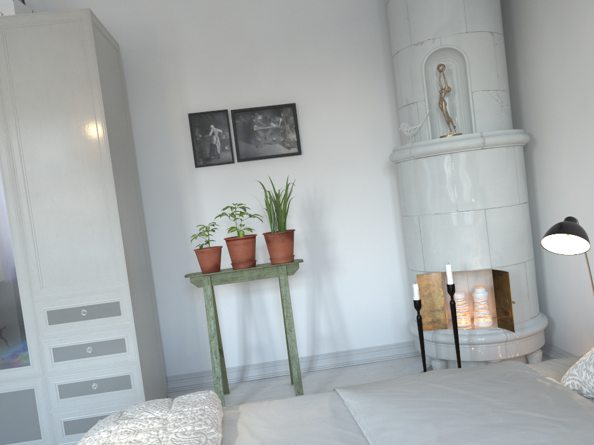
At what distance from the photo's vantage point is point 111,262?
9.13ft

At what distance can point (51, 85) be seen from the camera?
2.74m

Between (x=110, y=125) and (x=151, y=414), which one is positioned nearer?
(x=151, y=414)

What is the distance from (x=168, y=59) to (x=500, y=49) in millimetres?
1973

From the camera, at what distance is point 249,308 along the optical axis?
359 cm

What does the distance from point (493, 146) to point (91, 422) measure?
251cm

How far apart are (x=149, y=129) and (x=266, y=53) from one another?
2.92 feet

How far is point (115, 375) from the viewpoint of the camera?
2799 millimetres

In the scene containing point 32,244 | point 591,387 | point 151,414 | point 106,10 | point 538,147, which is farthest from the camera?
point 106,10

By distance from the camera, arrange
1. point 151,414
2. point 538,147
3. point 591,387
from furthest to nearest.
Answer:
1. point 538,147
2. point 151,414
3. point 591,387

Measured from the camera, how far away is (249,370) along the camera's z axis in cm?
357

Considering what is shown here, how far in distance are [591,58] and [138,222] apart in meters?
2.52

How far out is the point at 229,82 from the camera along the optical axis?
354 cm

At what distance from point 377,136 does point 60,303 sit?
2.15 m

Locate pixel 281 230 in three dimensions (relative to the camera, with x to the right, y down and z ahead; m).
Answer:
(-0.09, 0.05, 3.09)

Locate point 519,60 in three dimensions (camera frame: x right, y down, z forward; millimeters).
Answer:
(1291, -939, 3232)

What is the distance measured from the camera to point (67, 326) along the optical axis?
2770mm

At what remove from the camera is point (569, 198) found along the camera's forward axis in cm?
289

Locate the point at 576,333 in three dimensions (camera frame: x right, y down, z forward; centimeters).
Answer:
(151, 60, 297)

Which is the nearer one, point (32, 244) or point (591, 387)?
point (591, 387)

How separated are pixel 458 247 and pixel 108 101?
1992 mm

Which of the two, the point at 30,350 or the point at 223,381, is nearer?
the point at 30,350

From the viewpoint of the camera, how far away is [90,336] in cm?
278
